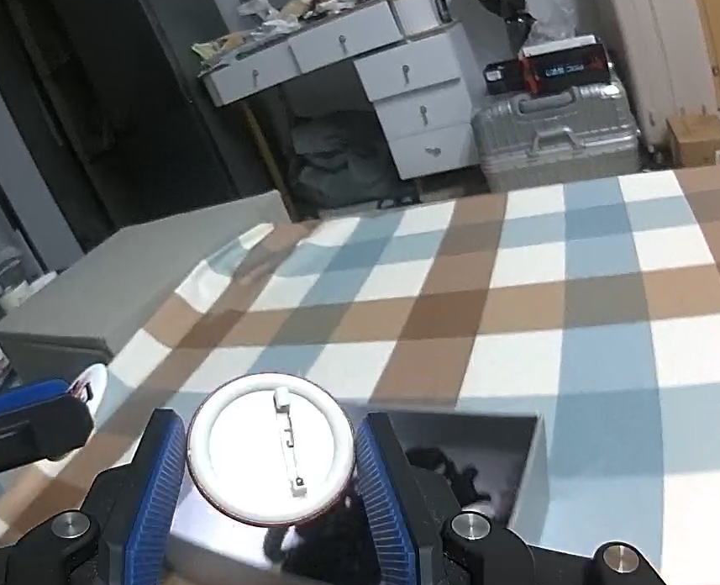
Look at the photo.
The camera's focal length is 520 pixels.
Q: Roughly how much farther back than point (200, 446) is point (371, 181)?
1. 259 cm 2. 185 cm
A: 2. 185 cm
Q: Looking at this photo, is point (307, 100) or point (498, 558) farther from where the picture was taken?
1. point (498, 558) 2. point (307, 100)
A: 2. point (307, 100)
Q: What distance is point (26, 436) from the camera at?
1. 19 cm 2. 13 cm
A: 2. 13 cm
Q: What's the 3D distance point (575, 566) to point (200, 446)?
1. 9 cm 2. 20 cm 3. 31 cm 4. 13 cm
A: 1. 9 cm
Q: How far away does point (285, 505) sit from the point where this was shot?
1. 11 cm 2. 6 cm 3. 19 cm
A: 1. 11 cm
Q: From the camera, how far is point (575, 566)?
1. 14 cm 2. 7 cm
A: 2. 7 cm
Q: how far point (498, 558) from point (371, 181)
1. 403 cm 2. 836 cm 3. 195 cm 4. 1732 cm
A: 3. 195 cm
